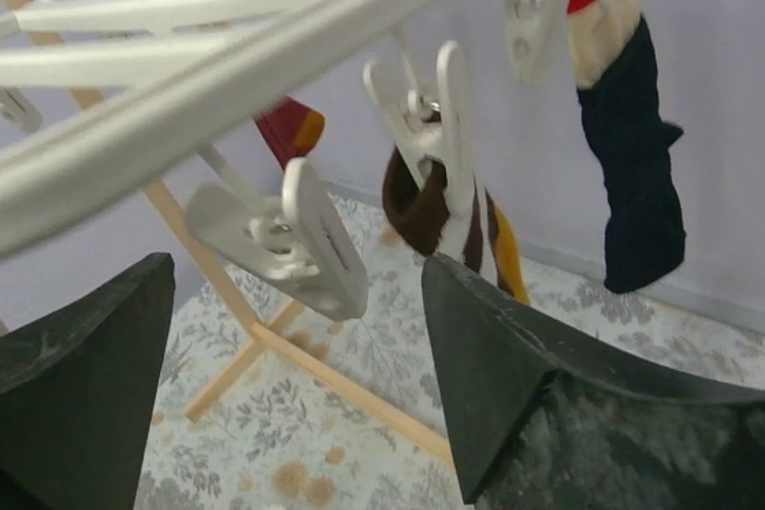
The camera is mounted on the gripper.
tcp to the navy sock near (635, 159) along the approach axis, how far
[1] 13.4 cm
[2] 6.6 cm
1

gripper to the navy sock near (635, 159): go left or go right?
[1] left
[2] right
2

